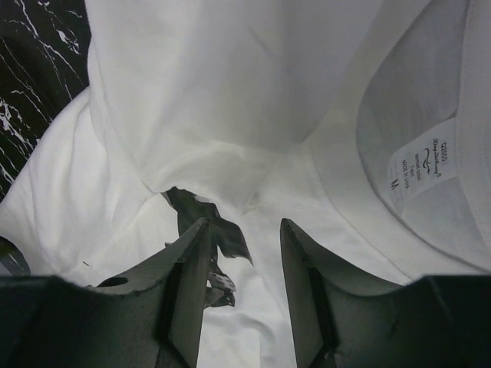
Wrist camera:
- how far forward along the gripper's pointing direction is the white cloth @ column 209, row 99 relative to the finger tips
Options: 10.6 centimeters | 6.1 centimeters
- 6.1 centimeters
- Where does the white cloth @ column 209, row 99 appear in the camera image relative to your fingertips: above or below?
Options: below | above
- above
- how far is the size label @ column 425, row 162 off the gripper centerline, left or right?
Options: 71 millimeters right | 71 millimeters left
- 71 millimeters right
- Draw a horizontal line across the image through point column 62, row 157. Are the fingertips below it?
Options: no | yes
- yes
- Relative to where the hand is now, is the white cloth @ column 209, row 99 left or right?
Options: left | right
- left
